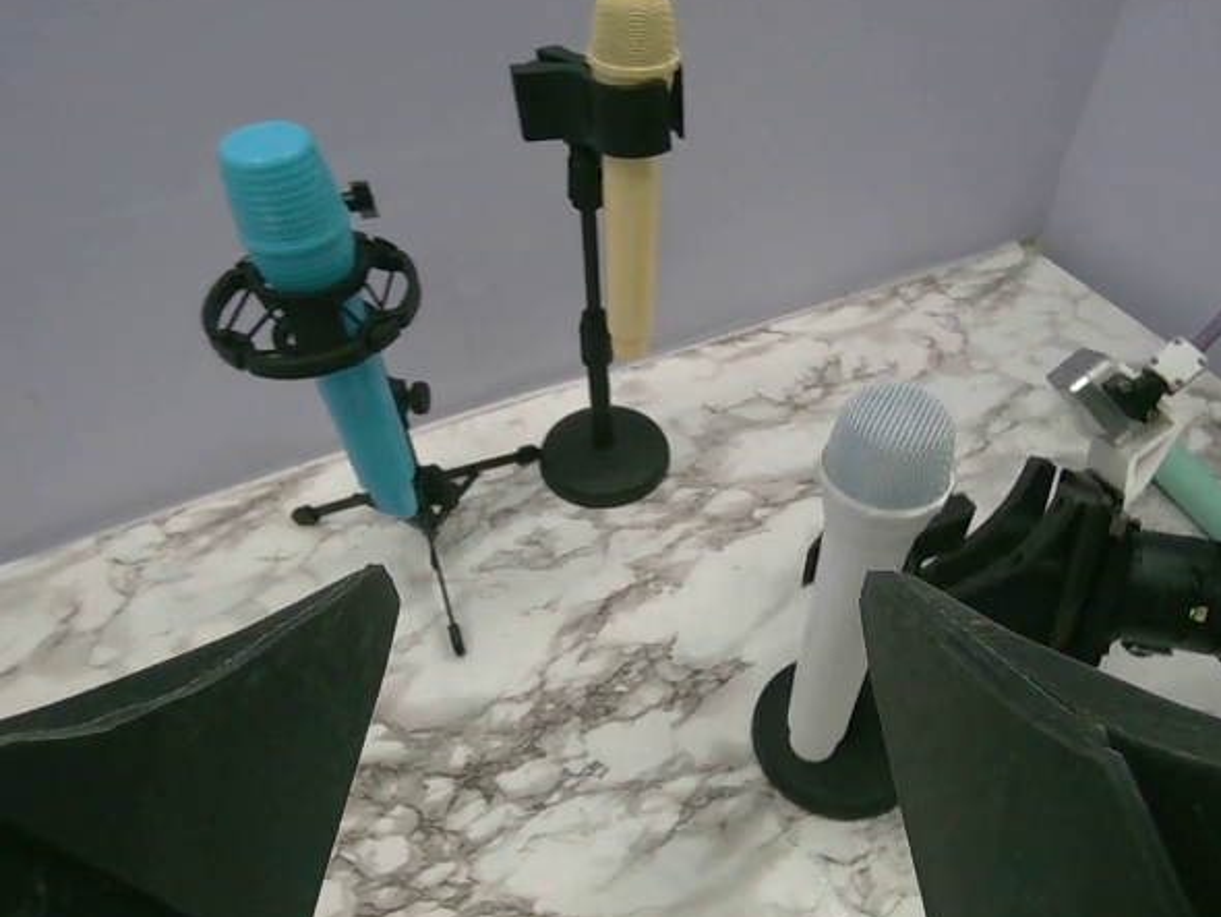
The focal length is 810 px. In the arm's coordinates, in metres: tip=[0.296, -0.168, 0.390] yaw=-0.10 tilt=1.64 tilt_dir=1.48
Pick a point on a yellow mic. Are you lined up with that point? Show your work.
Yellow mic: pixel (632, 42)
Spot straight below the gripper: below the image
Offset right in the image ≈ -0.013 m
Offset up in the image ≈ 0.370 m
Image right, in the arm's axes = (cos(yaw), sin(yaw)) = (cos(-0.10), sin(-0.10)) = (0.995, -0.100)
Image up, in the arm's axes = (-sin(yaw), cos(yaw)) = (0.100, 0.995)
Move = offset right × image right + offset up × image up = -0.013 × (0.995, -0.100) + 0.370 × (0.100, 0.995) = (0.024, 0.369) m
Goal = tip + move = (0.296, -0.168) + (0.024, 0.369) = (0.320, 0.201) m
Length of the move = √(0.024² + 0.369²) = 0.370 m
Lined up (within 0.02 m)? 0.370 ≥ 0.02, so no
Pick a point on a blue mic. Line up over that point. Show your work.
Blue mic: pixel (282, 193)
Spot straight below the gripper: below the image
Offset right in the image ≈ -0.149 m
Offset up in the image ≈ 0.218 m
Image right, in the arm's axes = (cos(yaw), sin(yaw)) = (cos(-0.10), sin(-0.10)) = (0.995, -0.100)
Image up, in the arm's axes = (-sin(yaw), cos(yaw)) = (0.100, 0.995)
Move = offset right × image right + offset up × image up = -0.149 × (0.995, -0.100) + 0.218 × (0.100, 0.995) = (-0.126, 0.232) m
Goal = tip + move = (0.296, -0.168) + (-0.126, 0.232) = (0.170, 0.064) m
Length of the move = √((-0.126)² + 0.232²) = 0.264 m
Lined up to begin with (within 0.02 m)? 0.264 ≥ 0.02, so no
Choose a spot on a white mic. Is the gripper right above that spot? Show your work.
White mic: pixel (884, 466)
Spot straight below the gripper: below the image
Offset right in the image ≈ 0.084 m
Offset up in the image ≈ 0.117 m
Image right, in the arm's axes = (cos(yaw), sin(yaw)) = (cos(-0.10), sin(-0.10)) = (0.995, -0.100)
Image up, in the arm's axes = (-sin(yaw), cos(yaw)) = (0.100, 0.995)
Move = offset right × image right + offset up × image up = 0.084 × (0.995, -0.100) + 0.117 × (0.100, 0.995) = (0.095, 0.108) m
Goal = tip + move = (0.296, -0.168) + (0.095, 0.108) = (0.391, -0.060) m
Length of the move = √(0.095² + 0.108²) = 0.144 m
Lined up (within 0.02 m)? 0.144 ≥ 0.02, so no
